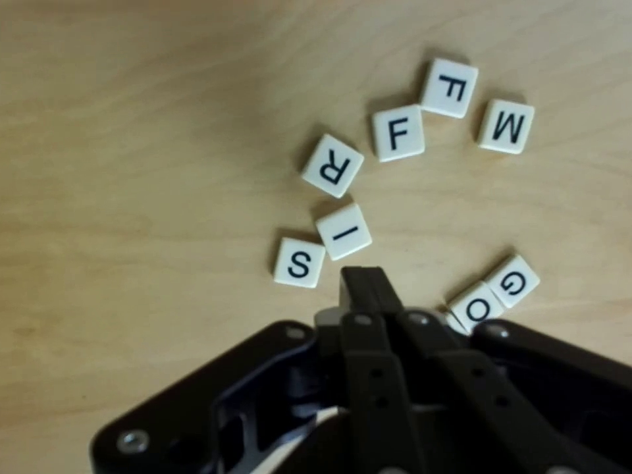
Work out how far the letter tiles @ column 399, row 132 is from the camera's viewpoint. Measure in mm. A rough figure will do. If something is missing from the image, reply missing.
187
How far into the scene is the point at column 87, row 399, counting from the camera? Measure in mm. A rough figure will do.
198
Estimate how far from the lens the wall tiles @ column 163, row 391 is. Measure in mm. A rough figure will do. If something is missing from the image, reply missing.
missing
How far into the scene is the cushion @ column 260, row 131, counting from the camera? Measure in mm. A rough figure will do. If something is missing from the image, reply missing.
missing
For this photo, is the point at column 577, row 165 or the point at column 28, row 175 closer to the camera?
point at column 28, row 175
